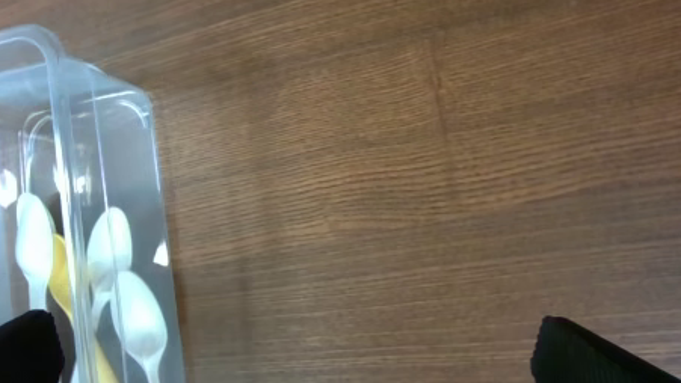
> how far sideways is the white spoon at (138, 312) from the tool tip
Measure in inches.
Left: 3.9in.
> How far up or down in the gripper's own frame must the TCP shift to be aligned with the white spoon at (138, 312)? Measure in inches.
Down: 5.6in.
